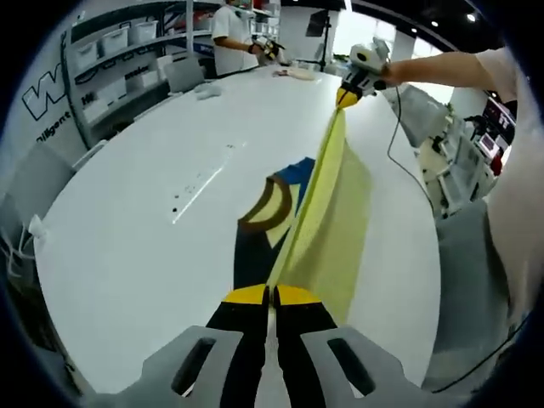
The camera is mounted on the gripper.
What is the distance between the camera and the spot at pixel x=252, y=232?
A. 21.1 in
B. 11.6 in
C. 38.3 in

B.

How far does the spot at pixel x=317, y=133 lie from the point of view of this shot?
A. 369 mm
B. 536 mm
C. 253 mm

B.

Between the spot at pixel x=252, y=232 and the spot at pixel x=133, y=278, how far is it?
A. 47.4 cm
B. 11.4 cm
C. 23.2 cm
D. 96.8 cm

C.

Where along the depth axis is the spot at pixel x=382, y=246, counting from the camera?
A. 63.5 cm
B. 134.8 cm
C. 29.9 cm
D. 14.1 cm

C.

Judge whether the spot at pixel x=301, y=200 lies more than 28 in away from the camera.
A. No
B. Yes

A.

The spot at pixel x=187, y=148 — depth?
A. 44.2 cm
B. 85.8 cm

A.

